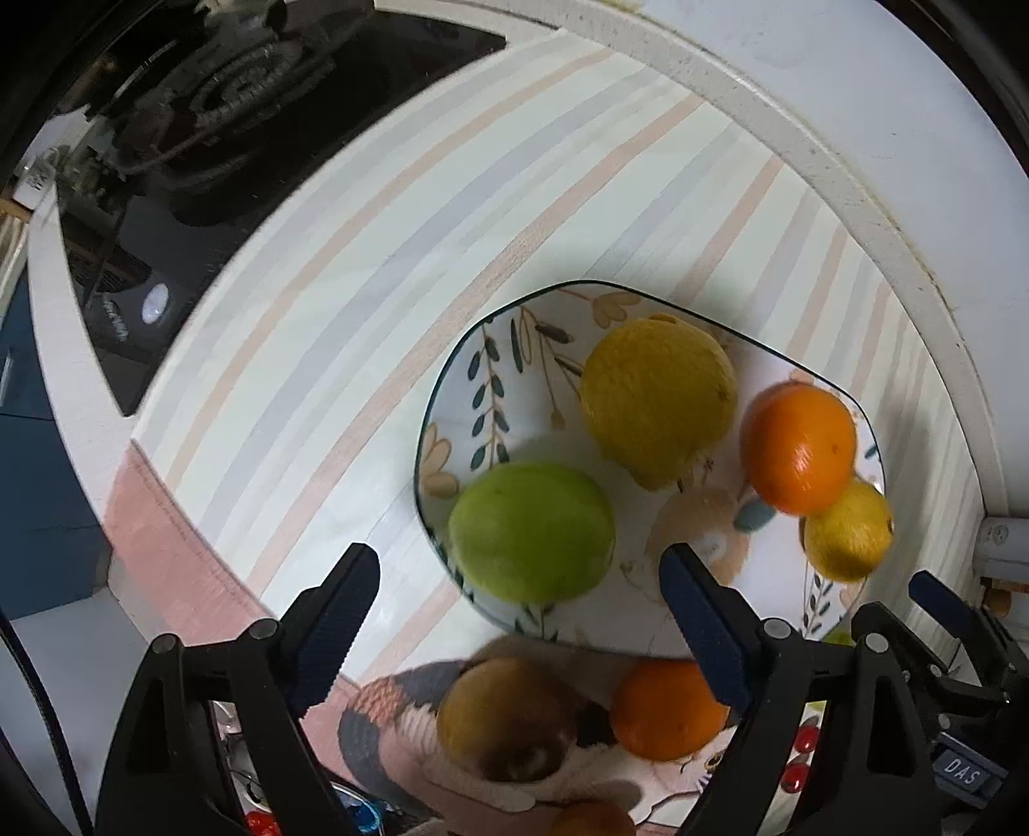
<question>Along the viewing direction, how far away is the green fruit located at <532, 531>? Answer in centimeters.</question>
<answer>Approximately 12.3 cm.</answer>
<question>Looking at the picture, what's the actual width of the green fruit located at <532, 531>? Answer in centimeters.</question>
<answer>Approximately 5.8 cm.</answer>
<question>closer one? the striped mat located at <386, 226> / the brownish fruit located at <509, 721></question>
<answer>The brownish fruit.</answer>
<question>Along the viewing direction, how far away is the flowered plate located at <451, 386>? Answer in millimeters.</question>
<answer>Approximately 156 mm.</answer>
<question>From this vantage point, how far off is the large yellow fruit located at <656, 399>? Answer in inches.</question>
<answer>Approximately 4.8 in.</answer>
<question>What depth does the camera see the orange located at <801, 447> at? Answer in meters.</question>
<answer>Approximately 0.139 m.</answer>
